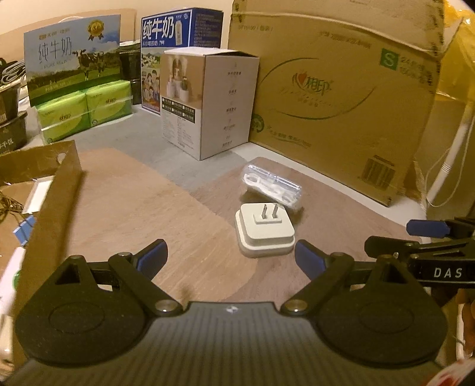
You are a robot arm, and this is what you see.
- dist the white plug adapter seen at (264, 229) to the cardboard box seen at (207, 101): 214 mm
- the white plug adapter seen at (264, 229) - width: 63 mm
- greater camera distance (the white plug adapter seen at (264, 229), the blue milk box seen at (198, 27)): the blue milk box
